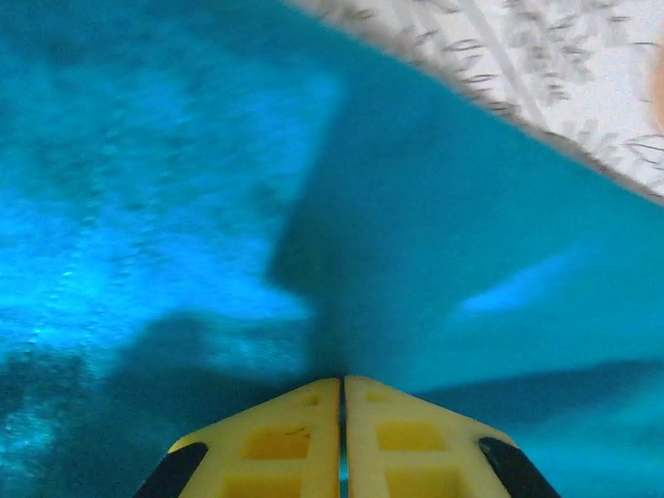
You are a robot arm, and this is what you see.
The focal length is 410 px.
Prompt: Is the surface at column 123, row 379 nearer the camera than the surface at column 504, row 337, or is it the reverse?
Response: The surface at column 123, row 379, by the look of it.

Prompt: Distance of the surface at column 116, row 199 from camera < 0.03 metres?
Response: No

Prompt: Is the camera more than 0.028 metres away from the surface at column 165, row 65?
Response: Yes

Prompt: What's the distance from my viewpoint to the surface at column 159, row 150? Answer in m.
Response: Around 0.069 metres.

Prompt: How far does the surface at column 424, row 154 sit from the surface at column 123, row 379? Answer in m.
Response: roughly 0.075 metres

